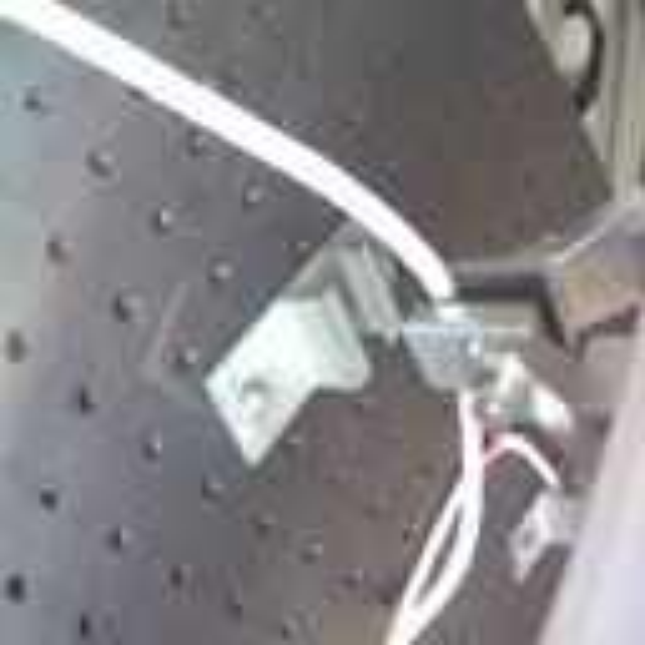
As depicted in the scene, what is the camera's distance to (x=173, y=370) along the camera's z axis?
0.17 metres

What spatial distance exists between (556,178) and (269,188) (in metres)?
0.23

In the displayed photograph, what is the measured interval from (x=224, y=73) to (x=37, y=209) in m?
0.08

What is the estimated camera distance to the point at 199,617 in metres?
0.17

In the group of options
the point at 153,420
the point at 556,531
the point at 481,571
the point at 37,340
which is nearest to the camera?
the point at 37,340

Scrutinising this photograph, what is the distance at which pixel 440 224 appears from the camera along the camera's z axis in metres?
0.25

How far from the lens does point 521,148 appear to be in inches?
11.78

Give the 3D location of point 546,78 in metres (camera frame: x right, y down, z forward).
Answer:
(0.156, -0.124, 0.324)

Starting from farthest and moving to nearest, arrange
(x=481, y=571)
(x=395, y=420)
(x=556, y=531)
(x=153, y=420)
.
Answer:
(x=556, y=531) → (x=481, y=571) → (x=395, y=420) → (x=153, y=420)

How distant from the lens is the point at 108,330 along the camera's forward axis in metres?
0.16

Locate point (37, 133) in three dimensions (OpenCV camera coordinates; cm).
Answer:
(-8.6, -4.3, 14.3)

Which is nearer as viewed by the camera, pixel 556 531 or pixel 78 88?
pixel 78 88

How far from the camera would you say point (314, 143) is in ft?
0.68

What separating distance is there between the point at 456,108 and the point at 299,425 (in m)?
0.15

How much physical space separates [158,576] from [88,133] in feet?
0.36

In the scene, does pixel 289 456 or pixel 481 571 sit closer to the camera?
pixel 289 456

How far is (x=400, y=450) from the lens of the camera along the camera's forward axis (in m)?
0.23

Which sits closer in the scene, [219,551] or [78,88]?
[78,88]

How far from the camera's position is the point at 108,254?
157 millimetres

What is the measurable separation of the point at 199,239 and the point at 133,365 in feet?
0.13

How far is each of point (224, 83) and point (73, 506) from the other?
4.74 inches

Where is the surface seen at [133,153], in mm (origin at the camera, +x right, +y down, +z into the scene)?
(-60, -41, 162)

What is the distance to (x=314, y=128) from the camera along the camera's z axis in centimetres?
20.6
